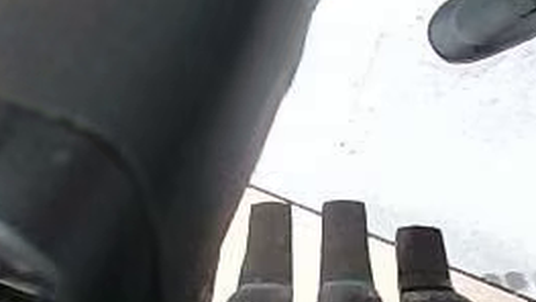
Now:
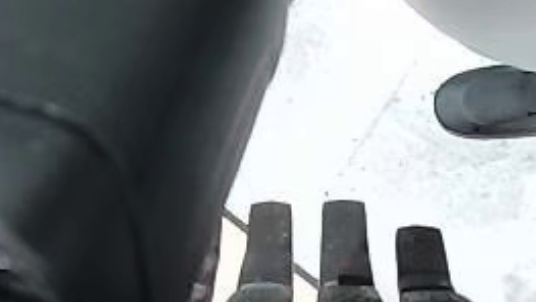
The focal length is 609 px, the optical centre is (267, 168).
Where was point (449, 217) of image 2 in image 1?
[467, 130]
